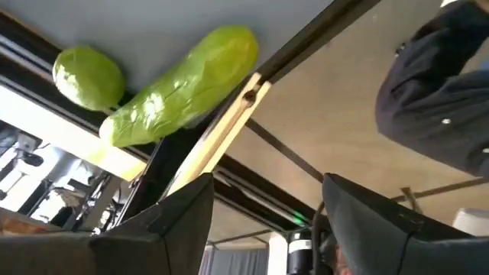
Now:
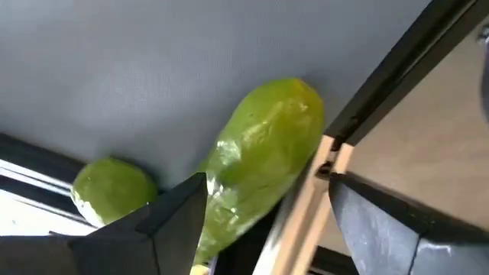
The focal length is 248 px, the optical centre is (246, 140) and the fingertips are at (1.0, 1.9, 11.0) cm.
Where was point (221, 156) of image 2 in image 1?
[190, 62]
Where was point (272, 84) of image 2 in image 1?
[231, 26]
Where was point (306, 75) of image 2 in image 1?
[253, 26]
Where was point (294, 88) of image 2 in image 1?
[244, 33]
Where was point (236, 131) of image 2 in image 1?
[203, 49]
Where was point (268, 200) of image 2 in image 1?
[213, 99]
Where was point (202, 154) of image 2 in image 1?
[169, 63]
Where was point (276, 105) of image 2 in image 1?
[231, 40]
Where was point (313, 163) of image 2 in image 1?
[244, 88]
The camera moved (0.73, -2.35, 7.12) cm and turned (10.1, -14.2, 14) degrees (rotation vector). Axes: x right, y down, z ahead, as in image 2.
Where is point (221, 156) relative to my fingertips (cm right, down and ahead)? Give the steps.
Same point in image 1: (190, 62)
Lens distortion: small
Corrected for the turn = (190, 62) rotated by (-10.1, 14.2, -14) degrees = (242, 117)
Parallax in y = 117 - 156 = -39 px
Pixels from centre = 117 - 140 = -23 px
Depth = (focal length * move down - pixels from centre * move ahead) / parallax = (248 * (-2.35) - (-23) * 7.12) / (-39) = (-582.8 - (-163.76)) / (-39) = -419.04 / (-39) = 10.7 cm
Right of the camera = (x - centre x) * depth / focal length = (221 - 246) * 10.7 / 248 = -1.1 cm
Down from the camera = (y - centre y) * depth / focal length = (156 - 140) * 10.7 / 248 = 0.7 cm
Offset = (right, down, depth) - fingertips = (-1.1, 0.7, 10.7) - (1.0, 1.9, 11.0) = (-2.1, -1.2, -0.3) cm
Is that point where the fingertips would close? maybe
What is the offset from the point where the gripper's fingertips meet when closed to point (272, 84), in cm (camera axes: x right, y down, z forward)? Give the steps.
Same point in image 1: (231, 26)
Lens distortion: small, but the shift is too small to rely on once the turn is undone
Depth: about 10.2 cm
Right of the camera = (x - centre x) * depth / focal length = (272 - 246) * 10.2 / 248 = 1.1 cm
Down from the camera = (y - centre y) * depth / focal length = (84 - 140) * 10.2 / 248 = -2.3 cm
Offset = (right, down, depth) - fingertips = (1.1, -2.3, 10.2) - (1.0, 1.9, 11.0) = (0.1, -4.2, -0.8) cm
Is that point where the fingertips would close? no
